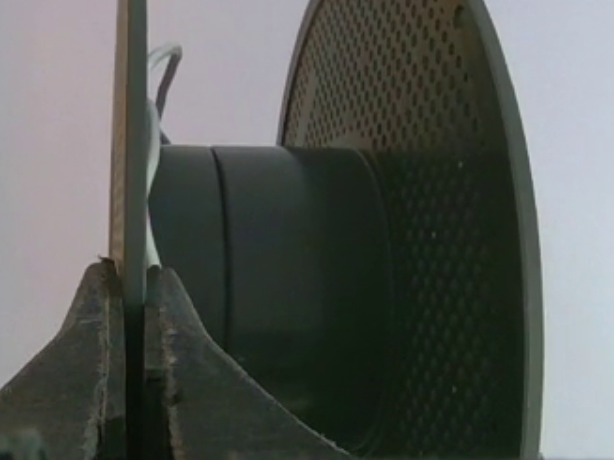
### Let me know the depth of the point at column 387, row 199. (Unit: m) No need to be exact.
0.19 metres.

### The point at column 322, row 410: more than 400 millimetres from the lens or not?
No.

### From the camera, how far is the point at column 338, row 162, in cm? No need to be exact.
20 centimetres.

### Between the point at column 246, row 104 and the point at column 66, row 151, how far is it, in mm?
213 millimetres.

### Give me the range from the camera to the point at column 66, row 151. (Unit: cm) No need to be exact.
89 centimetres.

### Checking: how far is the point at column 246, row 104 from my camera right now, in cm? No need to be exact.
93 centimetres.

